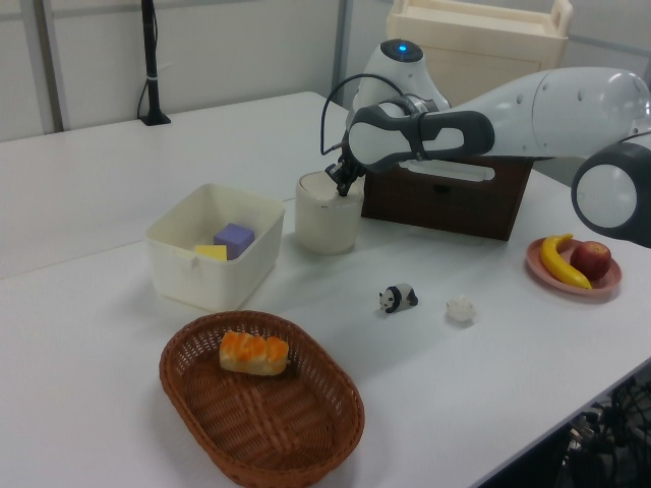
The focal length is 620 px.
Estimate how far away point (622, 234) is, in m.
0.654
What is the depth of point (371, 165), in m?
0.946
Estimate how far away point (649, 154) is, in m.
0.639
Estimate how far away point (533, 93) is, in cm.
76.2
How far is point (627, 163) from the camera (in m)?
0.632
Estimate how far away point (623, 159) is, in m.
0.636
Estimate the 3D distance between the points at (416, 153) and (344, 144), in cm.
27.5
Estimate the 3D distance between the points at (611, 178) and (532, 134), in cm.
15.4
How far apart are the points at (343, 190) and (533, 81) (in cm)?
53.0
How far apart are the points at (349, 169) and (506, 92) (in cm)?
42.4
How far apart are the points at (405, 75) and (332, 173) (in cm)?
26.0
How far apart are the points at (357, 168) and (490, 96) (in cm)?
39.8
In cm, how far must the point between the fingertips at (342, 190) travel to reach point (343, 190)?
1.7
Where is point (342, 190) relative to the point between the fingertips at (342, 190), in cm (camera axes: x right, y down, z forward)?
-0.1, 0.2, -2.0
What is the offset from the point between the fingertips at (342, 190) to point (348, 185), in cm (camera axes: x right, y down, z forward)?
1.1, -0.7, -3.2
